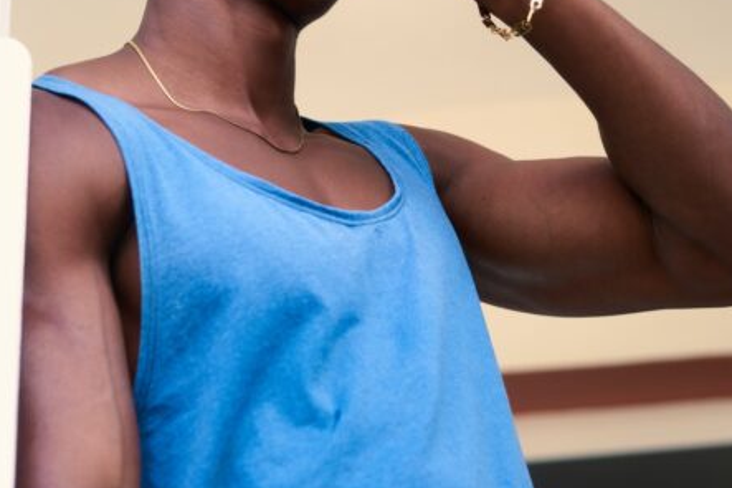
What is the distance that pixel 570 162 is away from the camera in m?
1.38

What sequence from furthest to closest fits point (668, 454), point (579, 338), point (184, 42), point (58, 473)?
point (668, 454) → point (579, 338) → point (184, 42) → point (58, 473)

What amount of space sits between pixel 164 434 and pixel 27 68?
0.68ft

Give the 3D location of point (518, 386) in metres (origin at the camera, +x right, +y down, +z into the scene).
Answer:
(0.26, 0.24, 3.28)

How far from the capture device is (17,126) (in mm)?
966

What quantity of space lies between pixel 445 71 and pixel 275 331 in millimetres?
2439

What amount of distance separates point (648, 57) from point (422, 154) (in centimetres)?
18

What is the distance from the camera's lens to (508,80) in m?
3.48

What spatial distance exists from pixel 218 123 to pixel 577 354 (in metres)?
2.11

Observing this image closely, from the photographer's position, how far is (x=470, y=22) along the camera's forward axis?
10.8 ft

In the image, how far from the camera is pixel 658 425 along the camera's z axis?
3.29 m

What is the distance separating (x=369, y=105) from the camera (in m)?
3.53

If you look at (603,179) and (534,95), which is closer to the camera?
(603,179)

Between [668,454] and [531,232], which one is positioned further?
[668,454]

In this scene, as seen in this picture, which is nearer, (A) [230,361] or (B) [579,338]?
(A) [230,361]

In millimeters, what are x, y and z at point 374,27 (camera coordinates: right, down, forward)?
(14, -373, 3310)

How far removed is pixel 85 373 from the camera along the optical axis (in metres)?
0.98

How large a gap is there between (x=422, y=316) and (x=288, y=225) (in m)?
0.10

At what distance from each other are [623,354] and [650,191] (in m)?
1.97

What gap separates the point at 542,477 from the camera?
4.17 m

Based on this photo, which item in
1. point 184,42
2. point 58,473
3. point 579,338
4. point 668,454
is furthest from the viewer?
point 668,454

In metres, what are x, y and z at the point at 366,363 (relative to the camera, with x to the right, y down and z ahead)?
(0.00, 0.07, 1.06)

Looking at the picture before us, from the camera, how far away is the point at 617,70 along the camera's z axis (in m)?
1.24
